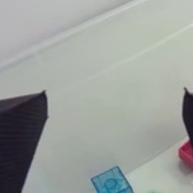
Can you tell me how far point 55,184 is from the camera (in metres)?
0.270

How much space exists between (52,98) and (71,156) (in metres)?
0.068

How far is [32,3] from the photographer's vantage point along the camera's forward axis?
0.468 m

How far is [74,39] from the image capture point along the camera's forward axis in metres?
0.206

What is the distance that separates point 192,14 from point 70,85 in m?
0.122

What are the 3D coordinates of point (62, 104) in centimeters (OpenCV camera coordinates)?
(-2.6, 0.7, 22.7)

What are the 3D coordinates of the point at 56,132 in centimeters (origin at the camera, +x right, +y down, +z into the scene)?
(-3.3, 3.1, 23.8)

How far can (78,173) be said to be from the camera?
0.278m

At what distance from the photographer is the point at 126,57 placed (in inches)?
9.06

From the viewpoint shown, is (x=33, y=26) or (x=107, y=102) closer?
(x=107, y=102)

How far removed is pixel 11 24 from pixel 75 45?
30.7cm

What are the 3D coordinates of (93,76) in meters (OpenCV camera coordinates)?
(-0.002, -0.015, 0.226)

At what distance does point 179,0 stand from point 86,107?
118 millimetres

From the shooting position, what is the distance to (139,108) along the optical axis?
0.265m

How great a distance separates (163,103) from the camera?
0.276 meters

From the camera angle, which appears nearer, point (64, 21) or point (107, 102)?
point (107, 102)

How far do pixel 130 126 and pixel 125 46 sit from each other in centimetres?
8.4

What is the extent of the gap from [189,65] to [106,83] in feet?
0.289

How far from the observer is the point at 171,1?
222 millimetres

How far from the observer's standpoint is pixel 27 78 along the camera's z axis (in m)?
0.204
